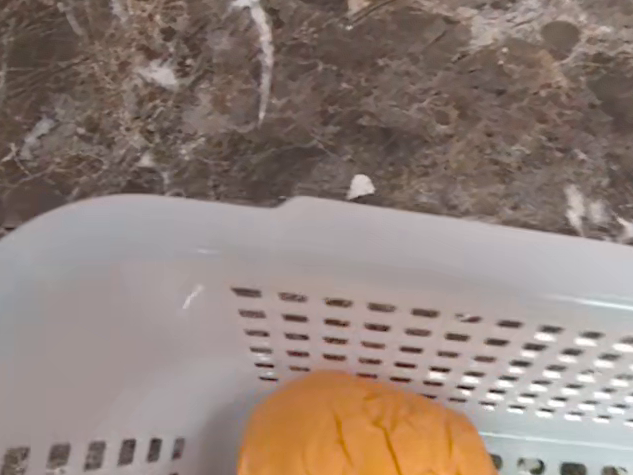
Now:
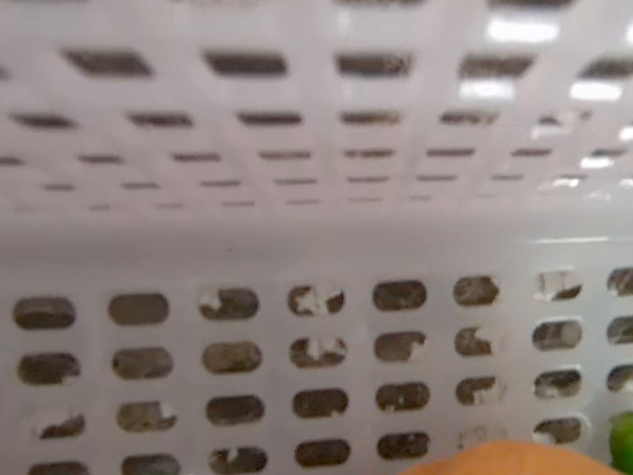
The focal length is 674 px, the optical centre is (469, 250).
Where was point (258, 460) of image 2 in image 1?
out of view
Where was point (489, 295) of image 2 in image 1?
out of view
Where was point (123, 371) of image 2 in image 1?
out of view
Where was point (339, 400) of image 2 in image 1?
out of view
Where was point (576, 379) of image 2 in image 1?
out of view
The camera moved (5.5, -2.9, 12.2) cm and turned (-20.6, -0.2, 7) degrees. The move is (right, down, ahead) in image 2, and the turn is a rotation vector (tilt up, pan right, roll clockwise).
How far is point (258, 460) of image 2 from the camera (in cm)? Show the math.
In image 1: out of view, so can't triangulate
Estimated depth ≈ 13.5 cm
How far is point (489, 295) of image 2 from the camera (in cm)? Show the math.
In image 1: out of view, so can't triangulate
Estimated depth ≈ 13.8 cm
